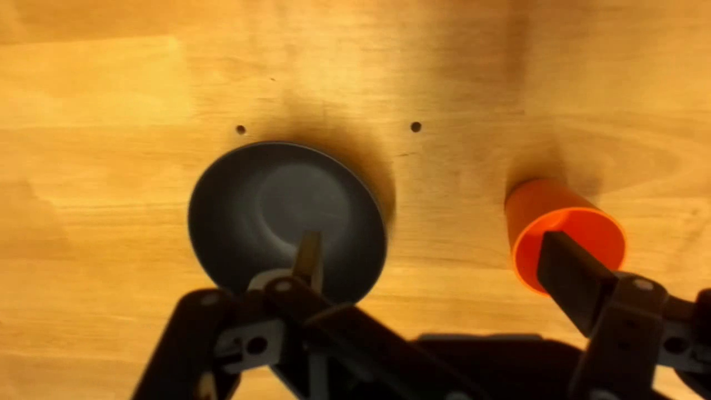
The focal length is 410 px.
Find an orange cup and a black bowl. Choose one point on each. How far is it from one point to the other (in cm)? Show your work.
Orange cup: at (544, 207), depth ~ 29.1 cm
Black bowl: at (275, 190), depth ~ 39.9 cm
Difference in the image plane ~ 21.5 cm
Depth difference = 39.9 - 29.1 = 10.8 cm
Straight-line distance = sqrt(difference in the image plane**2 + depth difference**2) = sqrt(21.5**2 + 10.8**2) = 24.1 cm
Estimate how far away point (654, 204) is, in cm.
35.5
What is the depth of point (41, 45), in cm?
37.6
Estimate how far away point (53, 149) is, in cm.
41.9
